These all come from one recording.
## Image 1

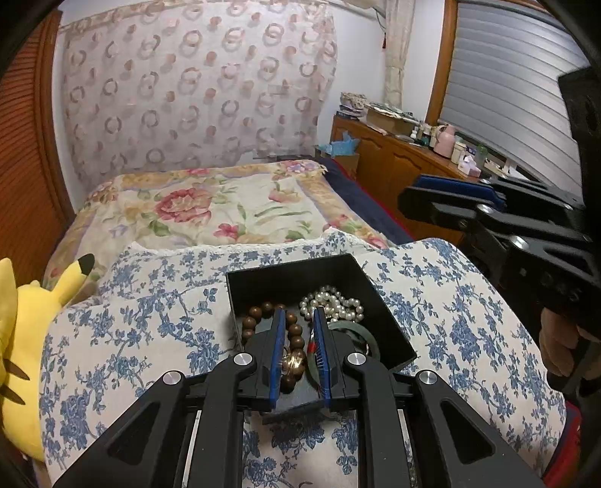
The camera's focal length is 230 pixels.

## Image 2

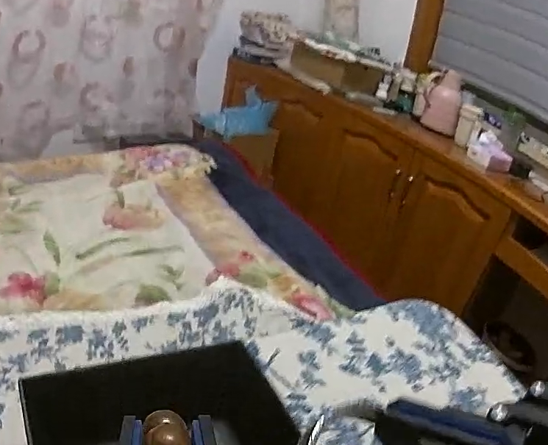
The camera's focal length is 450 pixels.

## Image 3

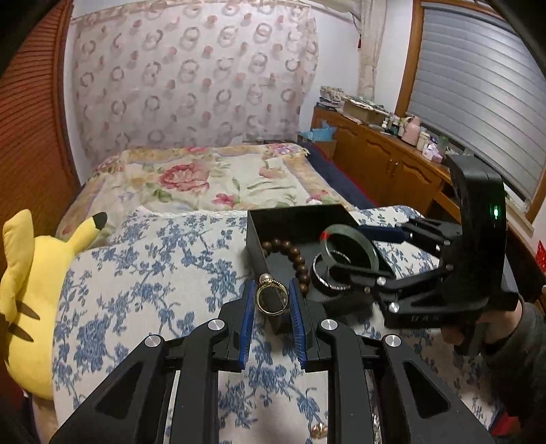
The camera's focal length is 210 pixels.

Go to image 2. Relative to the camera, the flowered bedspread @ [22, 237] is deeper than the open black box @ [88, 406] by 64 centimeters.
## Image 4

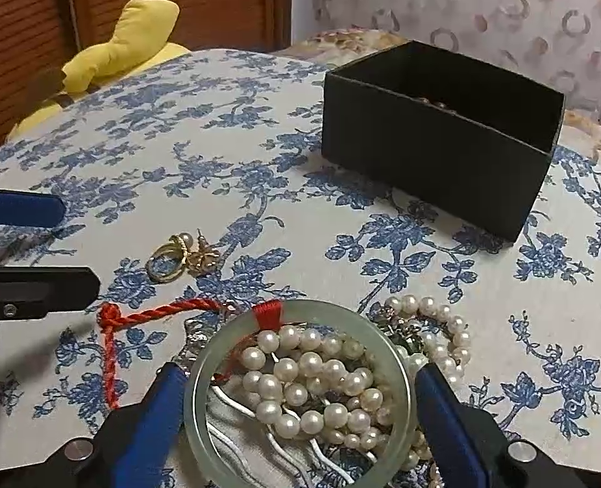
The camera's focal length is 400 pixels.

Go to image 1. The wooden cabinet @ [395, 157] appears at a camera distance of 146 centimeters.
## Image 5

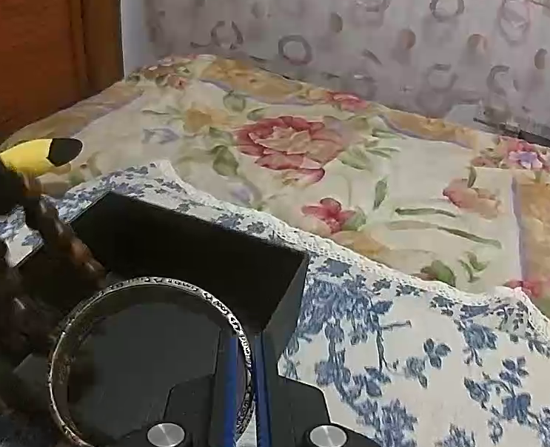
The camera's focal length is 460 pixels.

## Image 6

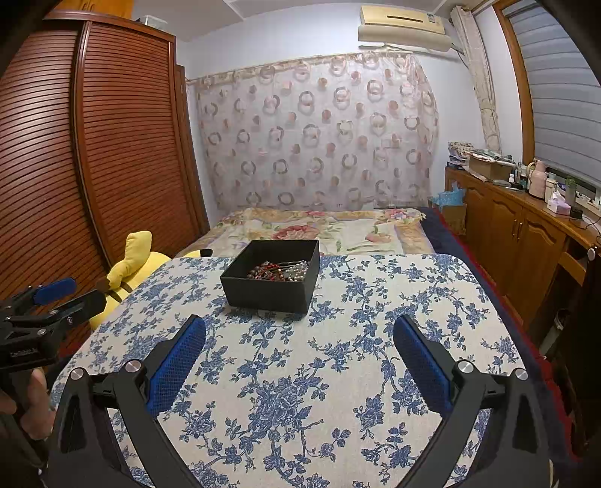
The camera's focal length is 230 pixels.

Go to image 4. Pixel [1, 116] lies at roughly 64 centimeters from the camera.
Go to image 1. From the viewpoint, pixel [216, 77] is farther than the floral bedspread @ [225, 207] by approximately 46 centimeters.
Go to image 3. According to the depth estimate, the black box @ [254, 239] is 22 centimeters from the camera.
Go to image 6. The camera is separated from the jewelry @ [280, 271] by 39 centimeters.
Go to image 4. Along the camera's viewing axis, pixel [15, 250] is 19 centimeters out.
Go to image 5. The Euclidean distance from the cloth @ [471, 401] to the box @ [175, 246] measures 19 centimeters.
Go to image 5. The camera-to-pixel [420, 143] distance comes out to 113 centimeters.
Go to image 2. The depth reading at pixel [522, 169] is 148 centimeters.
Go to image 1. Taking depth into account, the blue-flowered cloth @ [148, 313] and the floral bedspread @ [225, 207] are 74 centimeters apart.
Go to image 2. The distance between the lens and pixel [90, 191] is 108 centimeters.
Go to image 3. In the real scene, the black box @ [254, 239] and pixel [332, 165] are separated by 114 centimeters, point to point.
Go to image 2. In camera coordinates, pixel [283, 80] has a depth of 190 centimeters.
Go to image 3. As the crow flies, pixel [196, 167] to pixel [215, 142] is 100 centimeters.
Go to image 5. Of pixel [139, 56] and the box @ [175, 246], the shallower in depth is the box @ [175, 246].
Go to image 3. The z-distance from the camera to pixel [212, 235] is 28 centimeters.
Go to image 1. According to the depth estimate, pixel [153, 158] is 153 centimeters from the camera.
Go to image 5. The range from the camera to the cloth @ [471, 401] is 22 centimeters.
